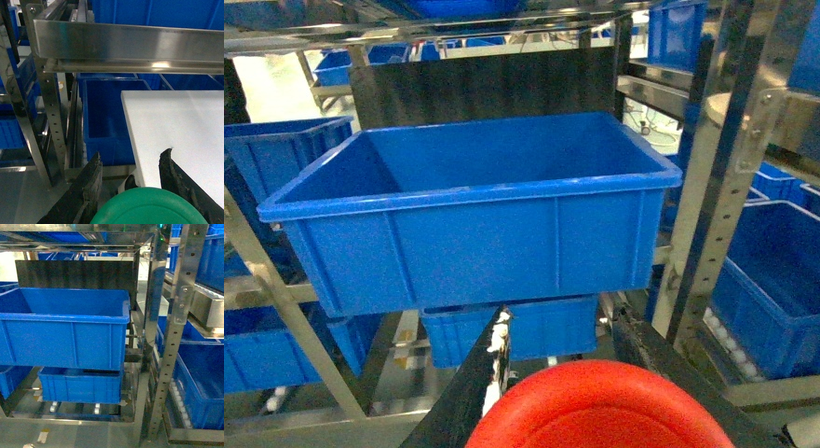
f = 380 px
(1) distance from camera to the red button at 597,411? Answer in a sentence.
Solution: The red button at 597,411 lies at roughly 6.5 centimeters from the camera.
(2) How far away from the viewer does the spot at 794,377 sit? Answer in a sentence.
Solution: The camera sees the spot at 794,377 at a depth of 76.9 centimeters.
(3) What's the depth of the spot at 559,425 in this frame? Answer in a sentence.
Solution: Looking through the camera, the spot at 559,425 is about 6.4 centimeters away.
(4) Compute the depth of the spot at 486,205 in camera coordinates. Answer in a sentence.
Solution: Measured from the camera, the spot at 486,205 is 40.0 centimeters away.
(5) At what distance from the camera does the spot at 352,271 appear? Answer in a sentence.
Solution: The z-distance from the camera to the spot at 352,271 is 43.1 centimeters.
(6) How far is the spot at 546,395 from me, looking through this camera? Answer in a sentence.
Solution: Relative to the camera, the spot at 546,395 sits at a depth of 6.5 centimeters.
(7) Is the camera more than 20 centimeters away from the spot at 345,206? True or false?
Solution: True
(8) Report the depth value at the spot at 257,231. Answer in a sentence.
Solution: The spot at 257,231 is at a depth of 54.6 centimeters.
